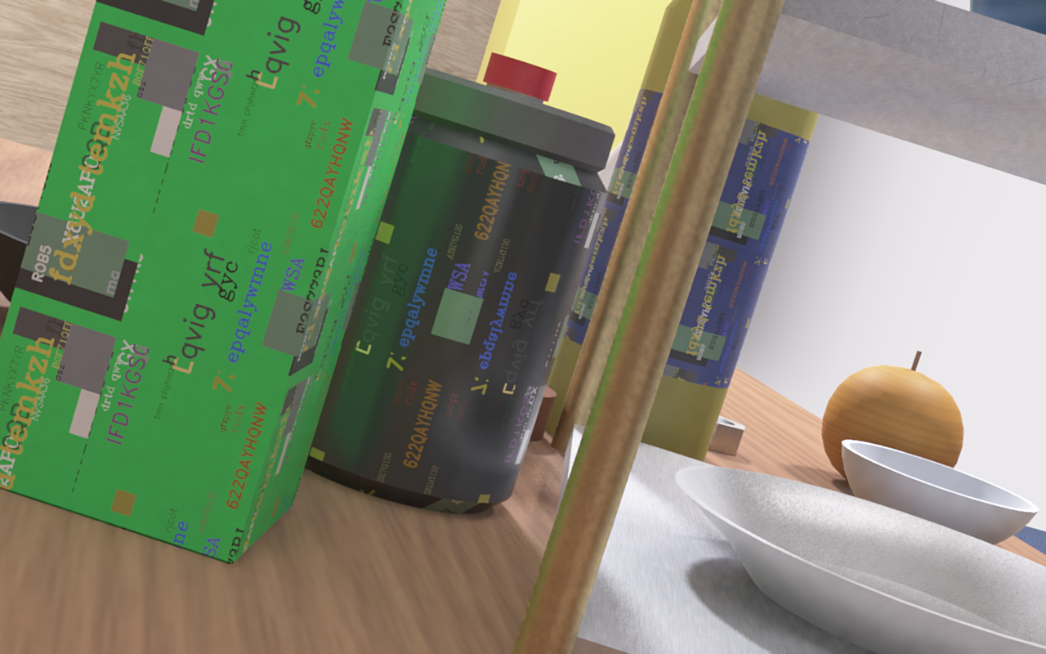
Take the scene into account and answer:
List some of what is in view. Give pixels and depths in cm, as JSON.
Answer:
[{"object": "bowl", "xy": [932, 497], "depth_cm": 72.7}]

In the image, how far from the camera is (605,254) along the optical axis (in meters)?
0.724

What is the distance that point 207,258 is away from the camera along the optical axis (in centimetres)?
40.2

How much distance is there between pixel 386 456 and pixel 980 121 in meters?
0.198

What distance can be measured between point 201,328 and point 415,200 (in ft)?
0.392

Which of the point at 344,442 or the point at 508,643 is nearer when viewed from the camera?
the point at 508,643

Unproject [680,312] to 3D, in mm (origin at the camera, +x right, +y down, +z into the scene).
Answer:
(35, -3, 384)

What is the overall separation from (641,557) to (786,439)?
1.549 ft

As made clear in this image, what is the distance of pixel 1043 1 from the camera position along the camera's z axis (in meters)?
0.503

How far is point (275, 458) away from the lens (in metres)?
0.422

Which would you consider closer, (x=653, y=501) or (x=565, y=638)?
(x=565, y=638)

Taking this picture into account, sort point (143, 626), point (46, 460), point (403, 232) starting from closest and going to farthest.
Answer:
1. point (143, 626)
2. point (46, 460)
3. point (403, 232)

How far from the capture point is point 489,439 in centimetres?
52.5

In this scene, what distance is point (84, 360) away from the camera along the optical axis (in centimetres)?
40.7

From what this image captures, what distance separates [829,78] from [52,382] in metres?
0.241

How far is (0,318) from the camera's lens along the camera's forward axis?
0.610 m

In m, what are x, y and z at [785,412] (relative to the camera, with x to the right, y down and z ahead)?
(0.165, 0.053, 1.082)

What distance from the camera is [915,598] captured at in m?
0.541
